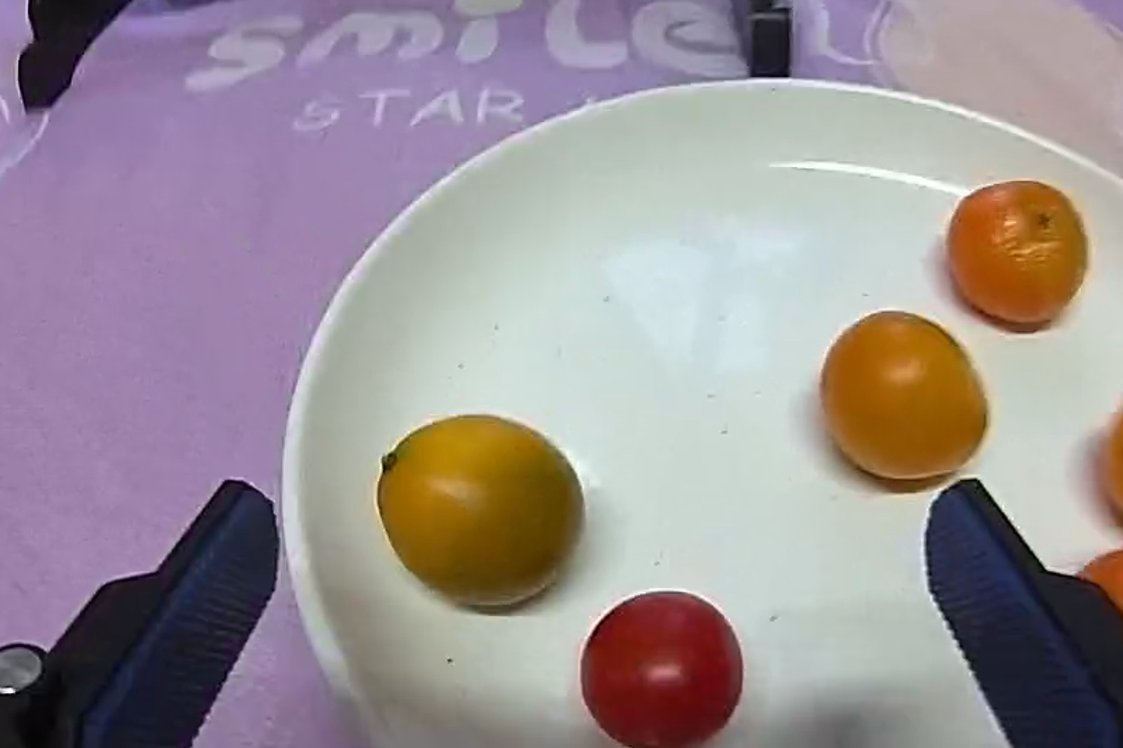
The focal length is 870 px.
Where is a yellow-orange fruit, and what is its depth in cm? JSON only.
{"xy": [480, 510], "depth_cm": 15.4}
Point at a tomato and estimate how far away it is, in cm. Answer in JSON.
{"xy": [663, 671], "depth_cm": 13.6}
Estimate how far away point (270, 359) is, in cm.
22.7
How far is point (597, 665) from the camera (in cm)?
14.1
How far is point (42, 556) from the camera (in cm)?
17.7
